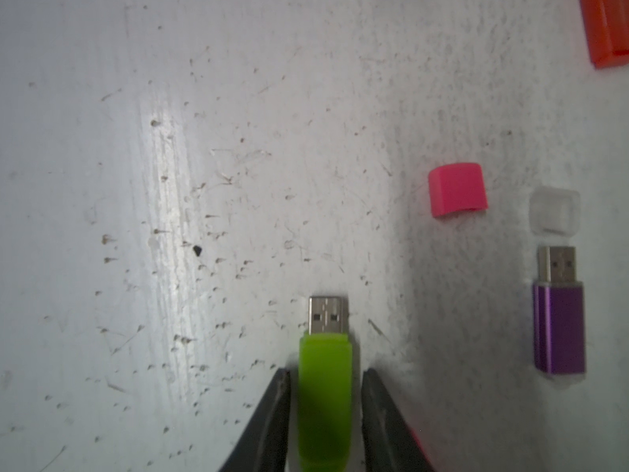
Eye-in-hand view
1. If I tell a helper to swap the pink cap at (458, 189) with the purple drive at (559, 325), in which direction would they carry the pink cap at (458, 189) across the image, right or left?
right
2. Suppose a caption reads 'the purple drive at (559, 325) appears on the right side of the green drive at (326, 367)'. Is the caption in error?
no
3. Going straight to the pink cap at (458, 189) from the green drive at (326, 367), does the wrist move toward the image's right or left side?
right
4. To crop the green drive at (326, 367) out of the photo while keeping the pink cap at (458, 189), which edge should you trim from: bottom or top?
bottom
